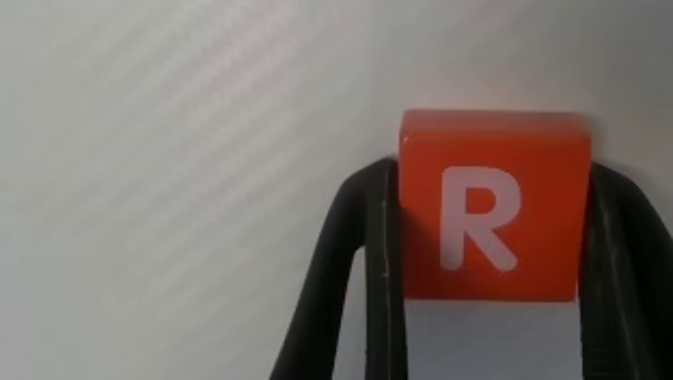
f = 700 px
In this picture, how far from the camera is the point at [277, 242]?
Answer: 12.7 centimeters.
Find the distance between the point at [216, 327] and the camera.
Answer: 13.4 centimeters.
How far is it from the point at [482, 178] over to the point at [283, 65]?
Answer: 3.7 centimeters.
